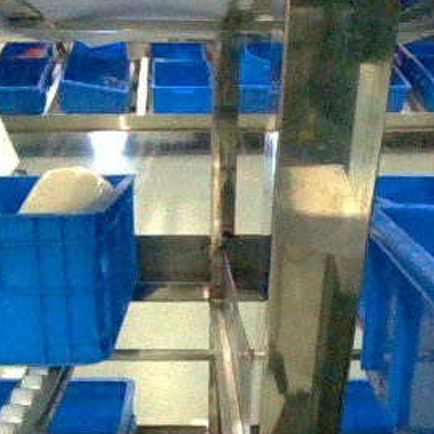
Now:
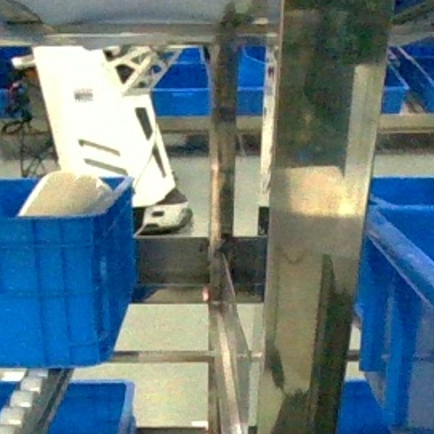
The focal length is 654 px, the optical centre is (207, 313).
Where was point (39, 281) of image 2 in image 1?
[39, 278]
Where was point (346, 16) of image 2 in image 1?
[351, 15]
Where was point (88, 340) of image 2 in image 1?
[89, 338]
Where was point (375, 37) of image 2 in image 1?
[380, 36]
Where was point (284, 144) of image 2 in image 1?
[288, 143]
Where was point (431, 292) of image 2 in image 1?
out of view
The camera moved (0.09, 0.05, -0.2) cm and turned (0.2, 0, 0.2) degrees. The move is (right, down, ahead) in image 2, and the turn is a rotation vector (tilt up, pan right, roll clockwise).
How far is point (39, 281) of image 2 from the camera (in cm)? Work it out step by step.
Match in image 1: (39, 278)
Lens distortion: small
Without the rotation = (39, 278) rotated by (-0.2, 0, -0.2) degrees = (39, 281)
Disparity in x = 39 - 39 = 0 px, too small to triangulate
Estimated depth ~ 65.5 cm
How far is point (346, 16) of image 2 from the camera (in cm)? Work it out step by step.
Match in image 1: (351, 15)
Lens distortion: small
Without the rotation = (351, 15) rotated by (-0.2, 0, -0.2) degrees = (350, 17)
Disparity in x = 350 - 346 = 4 px, too small to triangulate
Estimated depth ~ 21.9 cm
